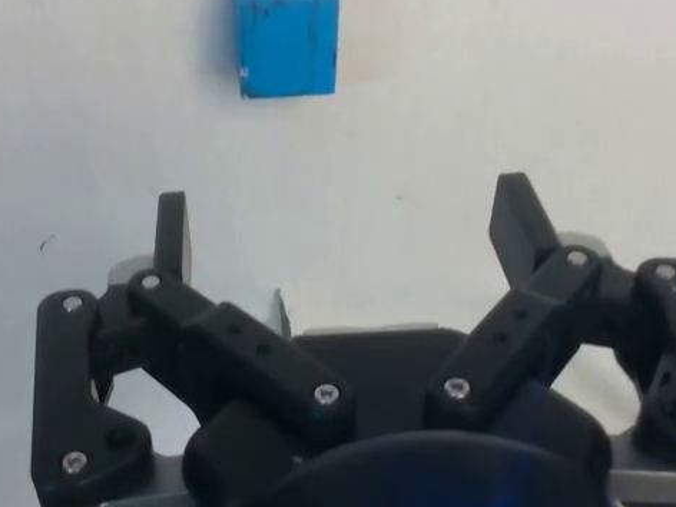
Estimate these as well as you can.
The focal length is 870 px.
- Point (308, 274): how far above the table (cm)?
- Approx. 0.0 cm
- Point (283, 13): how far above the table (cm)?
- Approx. 5.1 cm
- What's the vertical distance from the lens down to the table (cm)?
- Approx. 47.2 cm
